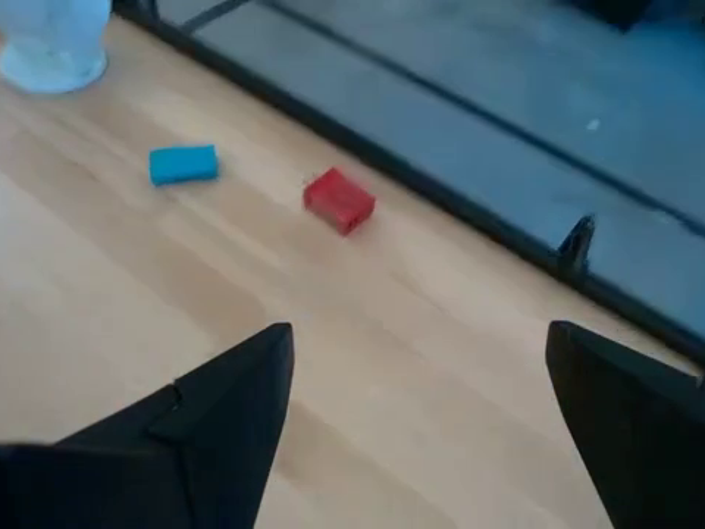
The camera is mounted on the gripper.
**Question:** If this photo were flipped top to bottom, would the red block at column 340, row 200 appear to the left or right of the teal block at column 179, row 163?
A: right
B: left
**Answer:** A

**Question:** To put a marker next to the red block at column 340, row 200 on the side farthest from the teal block at column 179, row 163, should it go on the right or left of the red block at column 340, row 200 in the photo?
A: left
B: right
**Answer:** B

